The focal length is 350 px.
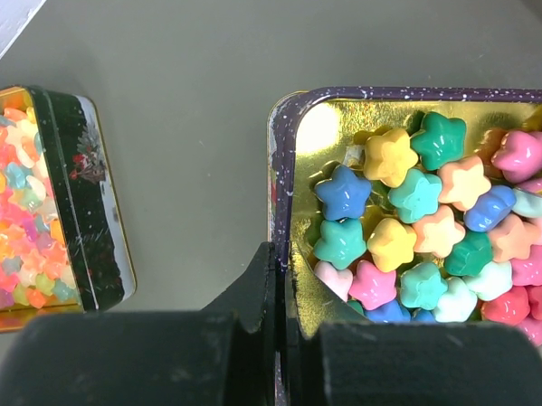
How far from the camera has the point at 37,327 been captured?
34 millimetres

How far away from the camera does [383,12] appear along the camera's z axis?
220mm

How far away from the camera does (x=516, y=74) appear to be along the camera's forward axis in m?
0.205

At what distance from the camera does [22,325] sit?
11.18 inches

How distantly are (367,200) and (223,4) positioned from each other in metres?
0.180

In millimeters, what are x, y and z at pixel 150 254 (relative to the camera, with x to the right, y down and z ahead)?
(-98, 42, 290)

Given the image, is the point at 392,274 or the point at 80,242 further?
the point at 80,242

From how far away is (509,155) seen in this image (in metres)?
0.149

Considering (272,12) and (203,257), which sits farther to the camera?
(203,257)

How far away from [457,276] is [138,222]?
23.3 cm

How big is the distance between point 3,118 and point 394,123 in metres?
0.304

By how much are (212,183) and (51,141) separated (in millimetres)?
111

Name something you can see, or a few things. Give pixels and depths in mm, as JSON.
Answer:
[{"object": "gold-lined metal tin", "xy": [284, 151], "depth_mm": 106}, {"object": "candies", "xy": [411, 232], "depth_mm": 154}]

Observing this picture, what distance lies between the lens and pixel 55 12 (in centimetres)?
28.4

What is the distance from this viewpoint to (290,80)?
24.1cm

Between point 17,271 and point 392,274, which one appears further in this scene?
point 17,271

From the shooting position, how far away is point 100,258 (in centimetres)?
26.5

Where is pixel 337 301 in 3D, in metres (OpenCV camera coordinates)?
(0.016, 0.024, 0.085)
